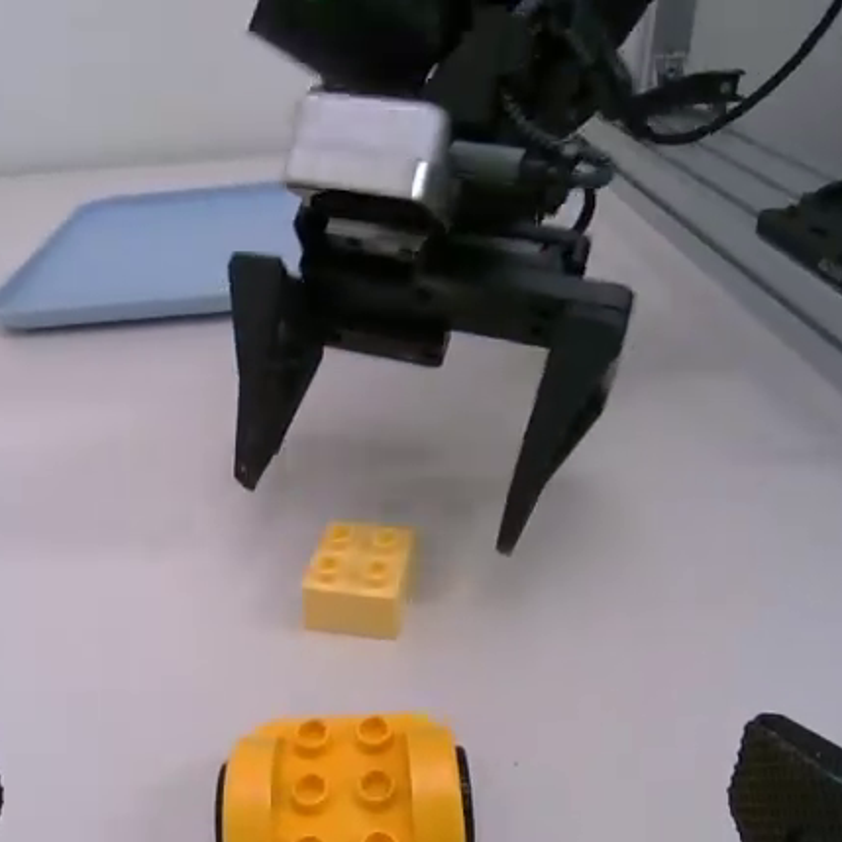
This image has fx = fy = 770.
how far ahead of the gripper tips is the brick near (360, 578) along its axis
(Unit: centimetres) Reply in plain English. Projected onto the approach axis, the distance from the fingertips to the brick near (360, 578) comes to 14.0 cm.
